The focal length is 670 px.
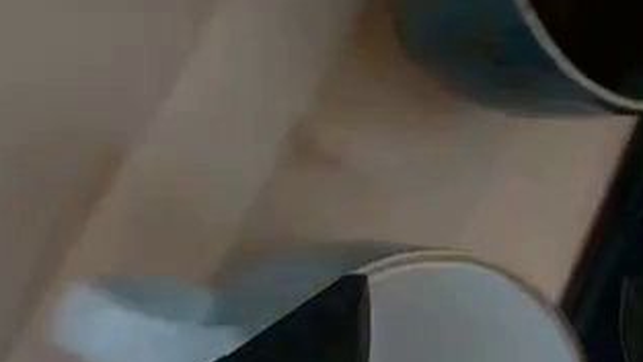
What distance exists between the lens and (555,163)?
0.308 meters

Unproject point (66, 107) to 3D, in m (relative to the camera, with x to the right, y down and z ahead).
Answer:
(-0.084, -0.025, 0.245)

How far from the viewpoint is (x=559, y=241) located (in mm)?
310

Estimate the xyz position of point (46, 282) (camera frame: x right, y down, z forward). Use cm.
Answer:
(-9.1, 3.5, 24.4)

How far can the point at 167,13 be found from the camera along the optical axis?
253 mm

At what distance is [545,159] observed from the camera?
1.004 feet

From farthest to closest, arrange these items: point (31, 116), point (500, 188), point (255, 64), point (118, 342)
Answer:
point (500, 188)
point (255, 64)
point (31, 116)
point (118, 342)

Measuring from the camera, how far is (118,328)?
0.158m

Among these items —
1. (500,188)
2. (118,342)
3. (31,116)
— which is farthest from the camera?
(500,188)

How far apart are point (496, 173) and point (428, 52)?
0.308 feet

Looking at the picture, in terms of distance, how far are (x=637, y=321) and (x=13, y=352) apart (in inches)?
8.44

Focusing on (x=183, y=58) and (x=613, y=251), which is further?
(x=613, y=251)

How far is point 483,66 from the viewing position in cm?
19.7

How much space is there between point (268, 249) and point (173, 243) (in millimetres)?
35

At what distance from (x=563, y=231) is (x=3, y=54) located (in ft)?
0.789

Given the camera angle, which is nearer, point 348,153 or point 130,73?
point 130,73

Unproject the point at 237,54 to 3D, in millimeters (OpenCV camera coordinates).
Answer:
(-30, -47, 261)

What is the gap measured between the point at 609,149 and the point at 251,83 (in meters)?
0.180

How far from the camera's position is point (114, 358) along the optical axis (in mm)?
159

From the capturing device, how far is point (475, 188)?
29.5 centimetres

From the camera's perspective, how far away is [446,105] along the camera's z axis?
0.289 metres

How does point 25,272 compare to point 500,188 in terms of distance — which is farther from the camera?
point 500,188

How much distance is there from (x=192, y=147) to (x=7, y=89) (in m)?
0.060
